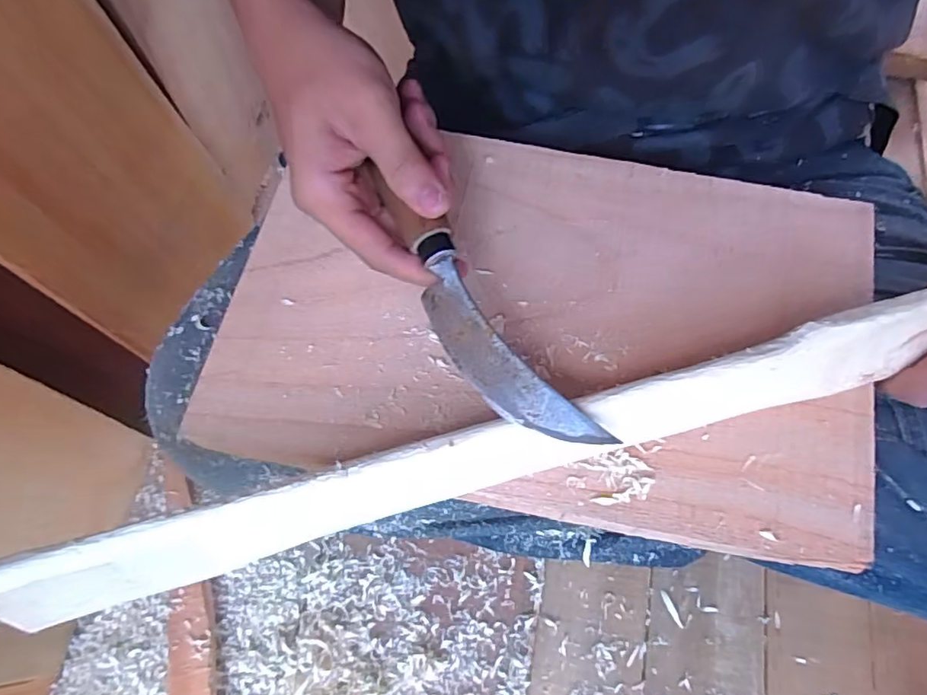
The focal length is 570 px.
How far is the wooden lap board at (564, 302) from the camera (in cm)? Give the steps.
Opposite edges: (238, 280), (873, 393)
Physical size ≈ 33.4 cm
Apparent size = √((873 − 238)² + (393 − 280)²) = 645 px
Distance from the camera = focal length × physical size / apparent size = 570 × 33.4 / 645 = 29.5 cm
